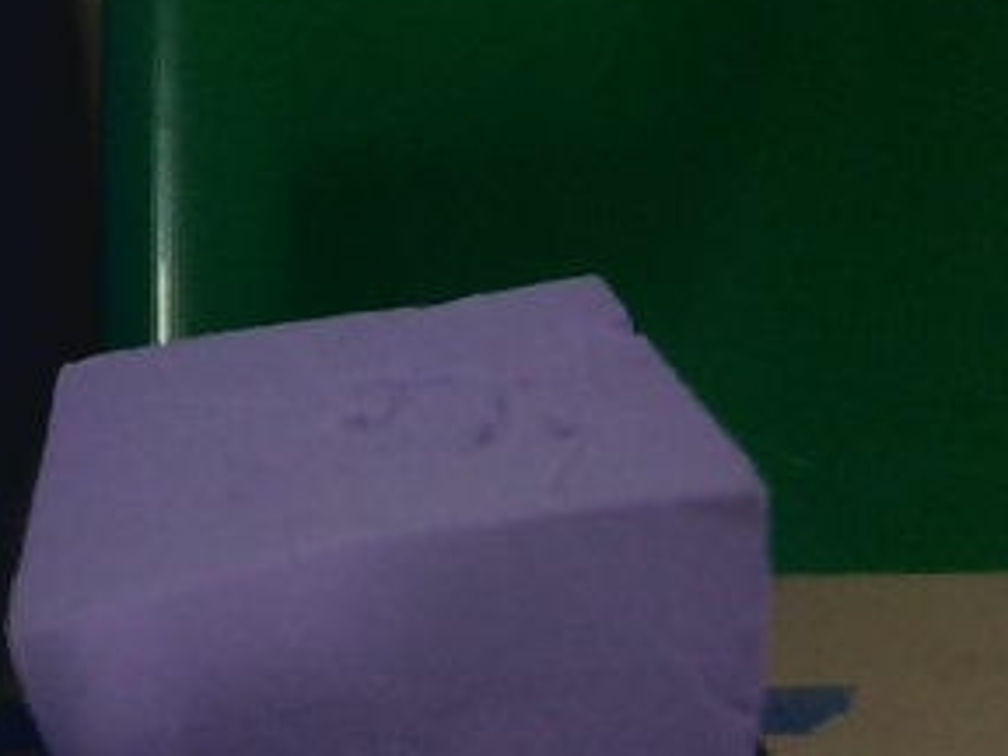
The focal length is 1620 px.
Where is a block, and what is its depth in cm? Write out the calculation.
Location: (404, 673)
Edge pixels: (12, 659), (764, 659)
Apparent size = 764 - 12 = 752 px
Real size ~ 6.0 cm
Depth = focal length * real size / apparent size = 1620 * 6.0 / 752 = 12.9 cm
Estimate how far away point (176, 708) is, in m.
0.13
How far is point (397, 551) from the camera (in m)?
0.13
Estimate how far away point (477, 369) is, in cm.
15.2
